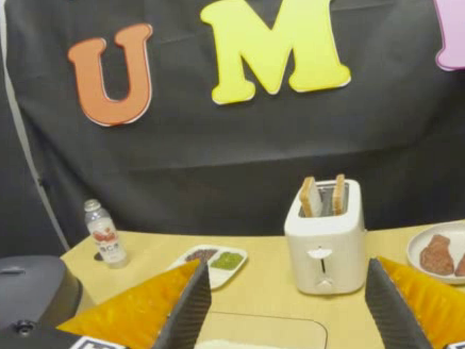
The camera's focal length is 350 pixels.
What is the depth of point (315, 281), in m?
0.524
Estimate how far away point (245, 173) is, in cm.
89.0
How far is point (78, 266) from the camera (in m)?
0.697
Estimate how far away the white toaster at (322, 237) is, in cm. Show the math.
True span ≈ 12.2 cm
Opposite edges: (287, 241), (364, 234)
Span in the image = √((364 − 287)² + (241 − 234)²) = 77 px
Depth = focal length × true span ÷ span in the image = 350 × 12.2 ÷ 77 = 55.5 cm
